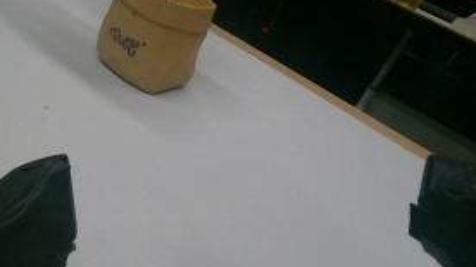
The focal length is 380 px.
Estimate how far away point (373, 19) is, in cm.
152.3
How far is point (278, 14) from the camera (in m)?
1.751
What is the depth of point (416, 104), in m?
1.570
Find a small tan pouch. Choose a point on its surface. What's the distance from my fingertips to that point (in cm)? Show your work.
Where the fingertips would meet: at (242, 166), depth ~ 11.2 cm
Small tan pouch: at (154, 28), depth ~ 27.6 cm
Forward = object depth - fingertip depth = 27.6 - 11.2 = 16.4 cm
Right of the fingertips ~ -5.2 cm
Down from the fingertips ~ -9.2 cm
Distance = sqrt(forward**2 + right**2 + down**2) = sqrt(16.4**2 + (-5.2)**2 + (-9.2)**2) = 19.5 cm
